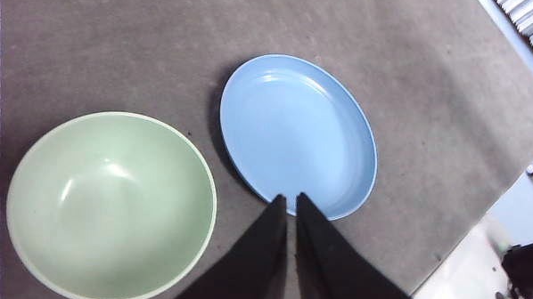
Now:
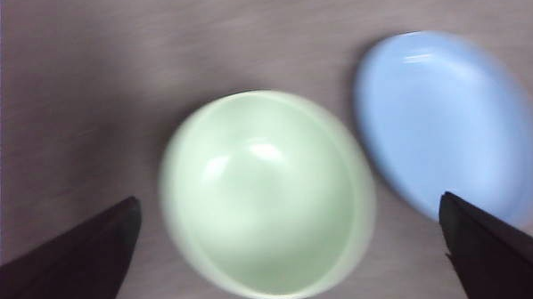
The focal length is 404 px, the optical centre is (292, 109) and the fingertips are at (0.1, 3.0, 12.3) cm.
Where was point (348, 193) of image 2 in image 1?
[205, 201]
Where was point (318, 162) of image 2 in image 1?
[174, 176]
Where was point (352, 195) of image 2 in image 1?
[208, 201]
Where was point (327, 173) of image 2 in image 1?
[183, 185]
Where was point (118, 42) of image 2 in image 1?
out of view
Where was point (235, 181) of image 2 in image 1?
[85, 202]
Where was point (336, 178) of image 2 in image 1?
[193, 190]
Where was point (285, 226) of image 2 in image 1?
[140, 240]
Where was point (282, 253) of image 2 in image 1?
[136, 264]
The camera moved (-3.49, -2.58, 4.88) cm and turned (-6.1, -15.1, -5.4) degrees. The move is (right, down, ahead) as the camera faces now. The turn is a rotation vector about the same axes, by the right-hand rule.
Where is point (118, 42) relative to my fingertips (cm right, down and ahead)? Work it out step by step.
Same point in image 1: out of view, so can't triangulate
Depth ≈ 32.2 cm
Right of the camera ≈ -13.7 cm
Down from the camera ≈ -5.3 cm
Offset = (right, down, depth) − fingertips = (-13.7, -5.3, 32.2) − (0.1, 3.0, 12.3) = (-13.8, -8.3, 19.9) cm
Between the fingers? no
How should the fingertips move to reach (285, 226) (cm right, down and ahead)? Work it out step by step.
Same point in image 1: (140, 240)
Lens distortion: small
Without the rotation = (140, 240) rotated by (6.1, 15.1, 5.4) degrees = (247, 179)
Shift in y = 179 − 226 = -47 px
Pixels from centre = 179 − 109 = 70 px
Depth = (focal length × move down − pixels from centre × move ahead) / shift = (404 × (-2.58) − 70 × 4.88) / (-47) = (-1042.32 − 341.6) / (-47) = -1383.92 / (-47) = 29.4 cm
Right of the camera = (x − centre x) × depth / focal length = (285 − 292) × 29.4 / 404 = -0.5 cm
Down from the camera = (y − centre y) × depth / focal length = (226 − 109) × 29.4 / 404 = 8.5 cm
Offset = (right, down, depth) − fingertips = (-0.5, 8.5, 29.4) − (0.1, 3.0, 12.3) = (-0.6, 5.5, 17.1) cm
Between the fingers? no
